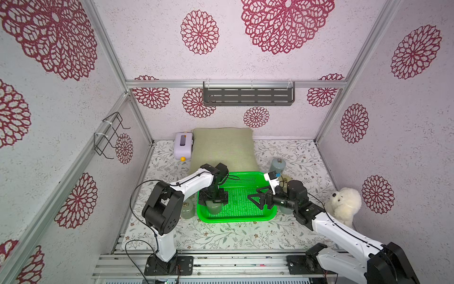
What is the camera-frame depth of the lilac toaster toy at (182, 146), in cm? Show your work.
True span: about 11.6 cm
Edges: (173, 146), (192, 146)
Span in the image = 192 - 173 = 19 px
Focal length: about 180 px
Depth = focal length * true span / span in the image = 180 * 11.6 / 19 = 109.9 cm
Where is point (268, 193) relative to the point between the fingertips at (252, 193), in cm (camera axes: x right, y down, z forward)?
5.1, -1.5, -9.0
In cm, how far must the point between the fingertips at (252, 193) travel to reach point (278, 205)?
12.7
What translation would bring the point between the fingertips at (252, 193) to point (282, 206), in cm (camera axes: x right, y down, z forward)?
10.8, 3.3, -9.0
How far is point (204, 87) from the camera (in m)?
0.933
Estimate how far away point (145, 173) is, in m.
1.088
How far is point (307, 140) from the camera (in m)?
1.257
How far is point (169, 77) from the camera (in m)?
0.941
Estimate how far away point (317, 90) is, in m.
1.014
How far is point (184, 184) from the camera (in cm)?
55.0
